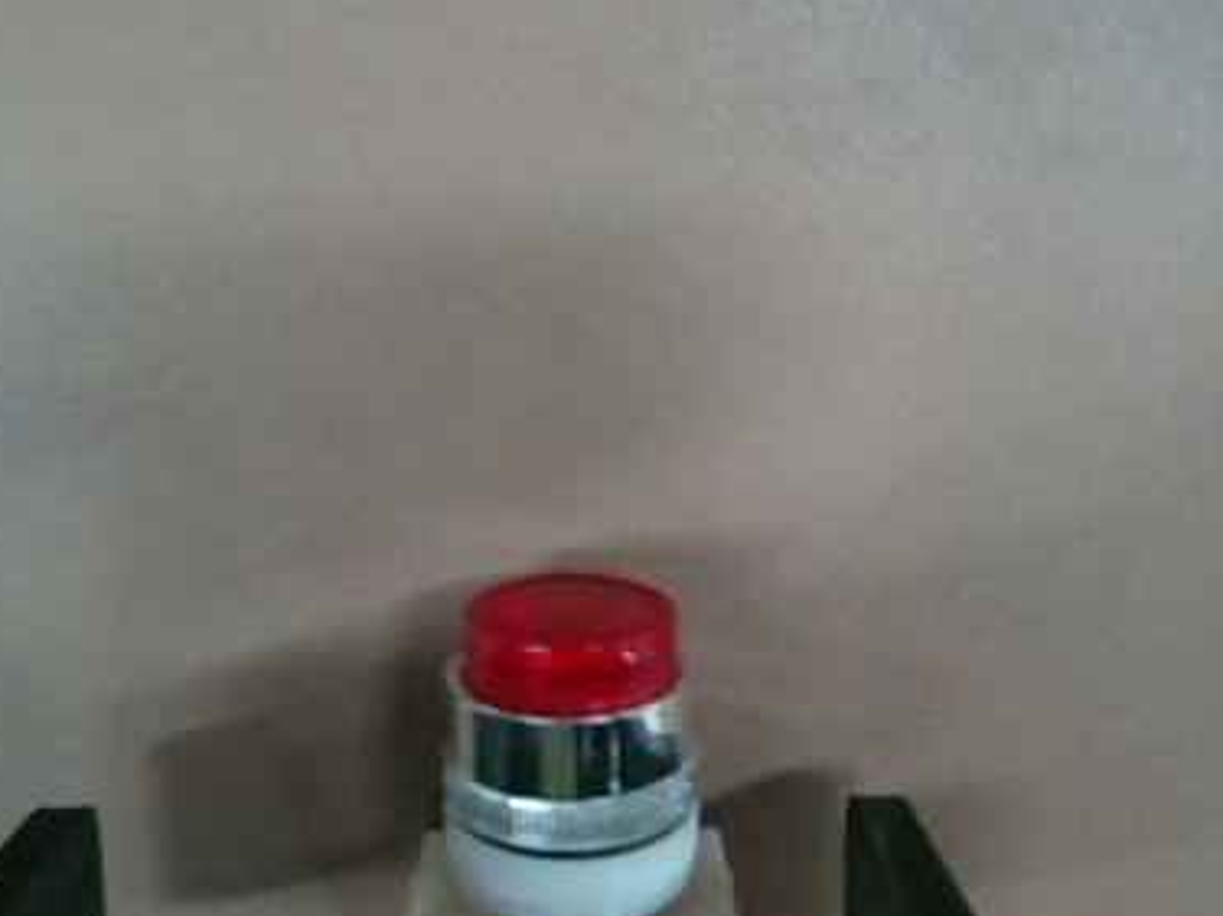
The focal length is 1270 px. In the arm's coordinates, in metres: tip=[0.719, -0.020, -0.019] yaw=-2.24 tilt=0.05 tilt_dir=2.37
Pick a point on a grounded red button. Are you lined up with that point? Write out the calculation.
Grounded red button: at (565, 845)
Where the gripper would land: (482, 831)
Error right in the image ~ 0.012 m
Error up in the image ~ 0.016 m
Image right, in the arm's axes = (cos(yaw), sin(yaw)) = (cos(-2.24), sin(-2.24)) = (-0.620, -0.784)
Image up, in the arm's axes = (-sin(yaw), cos(yaw)) = (0.784, -0.620)
Move = error right * image right + error up * image up = 0.012 * (-0.620, -0.784) + 0.016 * (0.784, -0.620) = (0.005, -0.019) m
New position = tip + move = (0.719, -0.020) + (0.005, -0.019) = (0.724, -0.039) m
Length of the move = sqrt(0.005**2 + (-0.019)**2) = 0.01965 m
Lined up (within 0.02 m)? 0.01965 < 0.02, so yes
